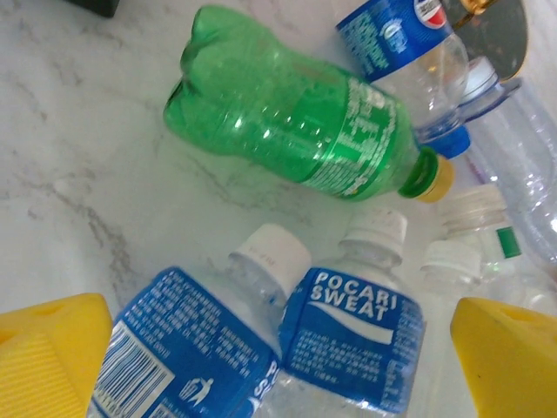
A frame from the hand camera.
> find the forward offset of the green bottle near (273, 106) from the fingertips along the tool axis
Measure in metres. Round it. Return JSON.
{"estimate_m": 0.07}
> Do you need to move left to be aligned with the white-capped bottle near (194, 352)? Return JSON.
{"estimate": true}
